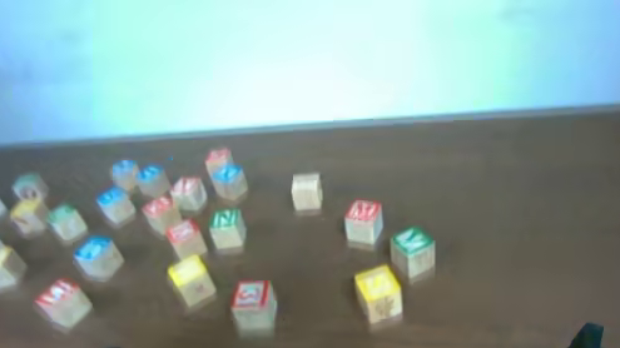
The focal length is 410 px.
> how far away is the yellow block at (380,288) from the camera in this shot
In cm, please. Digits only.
34
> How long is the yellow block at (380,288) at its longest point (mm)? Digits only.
51
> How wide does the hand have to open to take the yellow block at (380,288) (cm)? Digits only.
3
